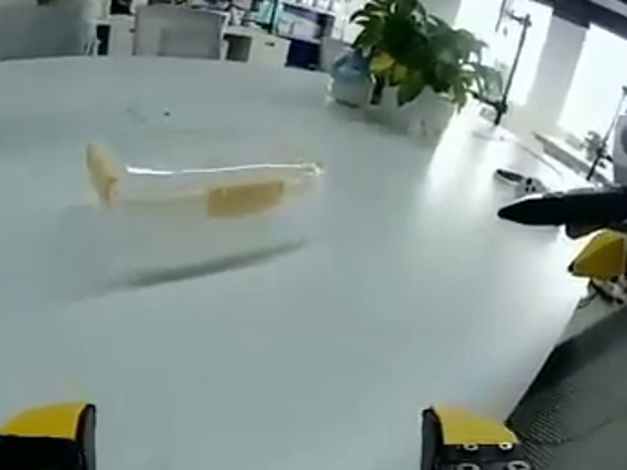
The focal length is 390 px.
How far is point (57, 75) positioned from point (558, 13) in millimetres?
6521

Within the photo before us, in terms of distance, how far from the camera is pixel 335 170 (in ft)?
1.755

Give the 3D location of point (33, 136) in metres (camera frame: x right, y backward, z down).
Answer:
(-0.361, -0.398, -0.131)

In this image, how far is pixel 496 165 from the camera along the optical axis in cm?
92.5

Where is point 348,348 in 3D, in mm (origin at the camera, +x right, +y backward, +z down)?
(25, -260, 78)

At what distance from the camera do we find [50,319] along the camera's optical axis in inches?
7.77

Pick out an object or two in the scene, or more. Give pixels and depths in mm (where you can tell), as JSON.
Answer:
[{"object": "white table", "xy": [50, 328], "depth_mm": 192}, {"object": "clear plastic food container", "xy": [200, 211]}, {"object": "potted plant", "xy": [415, 53], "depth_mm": 783}]

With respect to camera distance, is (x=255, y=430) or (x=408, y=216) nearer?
(x=255, y=430)

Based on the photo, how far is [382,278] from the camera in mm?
343

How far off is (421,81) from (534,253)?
0.479m

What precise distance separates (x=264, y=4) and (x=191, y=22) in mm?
3476

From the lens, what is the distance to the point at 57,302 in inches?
8.29

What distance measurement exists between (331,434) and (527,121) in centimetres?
612.3

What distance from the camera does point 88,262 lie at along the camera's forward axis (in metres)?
0.251

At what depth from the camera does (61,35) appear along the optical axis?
1.025 meters

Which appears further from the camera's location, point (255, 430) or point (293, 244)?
point (293, 244)

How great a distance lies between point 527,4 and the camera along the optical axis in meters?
4.726
